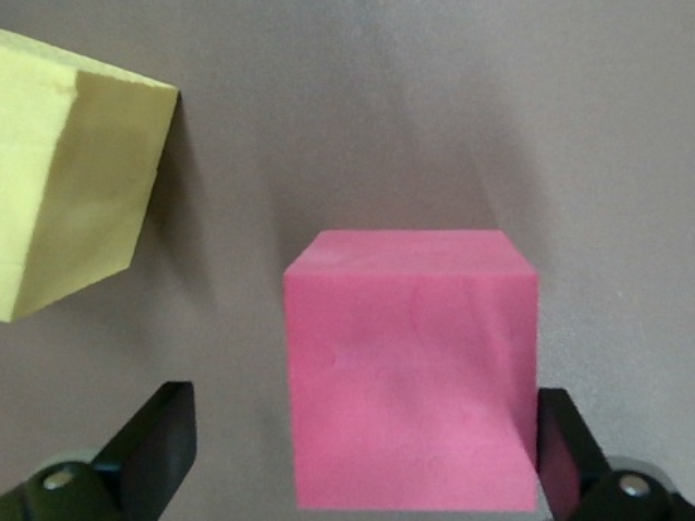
If you removed whichever of the yellow block located at (32, 184) or the red block located at (414, 369) is further left in the image, which would remain?
Answer:
the red block
Which edge of the image, right or left, should be trimmed inward to remove the red block located at (414, 369) while keeping the yellow block located at (32, 184)?
Answer:
right
